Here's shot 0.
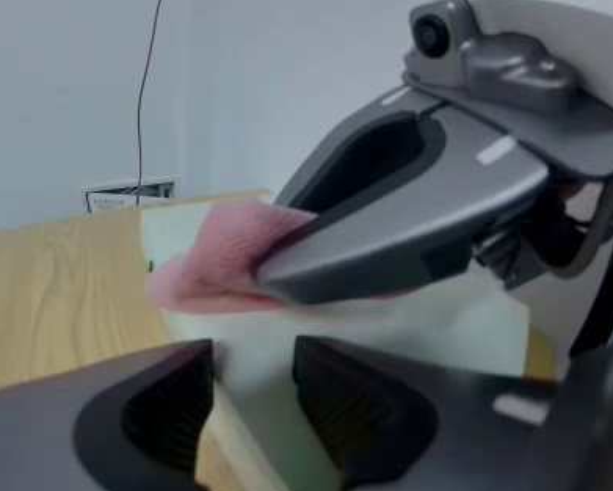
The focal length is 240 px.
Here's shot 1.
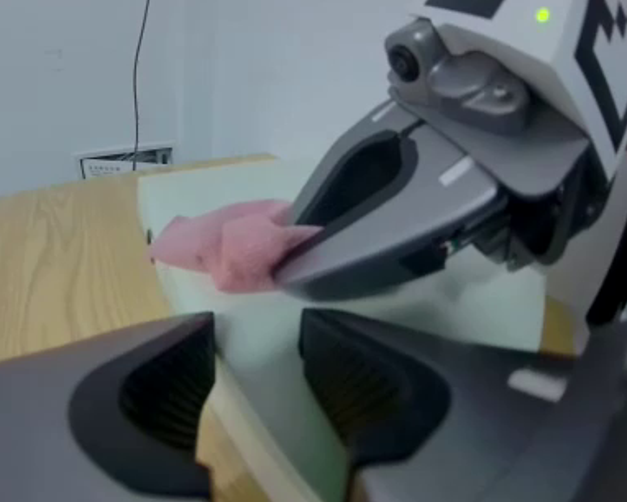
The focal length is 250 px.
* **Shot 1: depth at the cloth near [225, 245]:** 4.6 inches
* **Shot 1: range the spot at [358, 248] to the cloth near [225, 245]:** 2.5 inches
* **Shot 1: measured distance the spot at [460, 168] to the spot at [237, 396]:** 4.8 inches
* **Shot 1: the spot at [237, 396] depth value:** 3.9 inches
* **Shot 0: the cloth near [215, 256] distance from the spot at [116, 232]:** 11.5 inches
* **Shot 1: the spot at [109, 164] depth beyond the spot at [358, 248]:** 16.2 inches
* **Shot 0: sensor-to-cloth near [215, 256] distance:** 3.4 inches
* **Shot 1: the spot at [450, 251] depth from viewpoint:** 3.8 inches
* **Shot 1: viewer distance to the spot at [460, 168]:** 3.2 inches
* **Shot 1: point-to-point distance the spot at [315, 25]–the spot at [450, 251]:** 17.8 inches
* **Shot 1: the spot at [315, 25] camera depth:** 12.8 inches
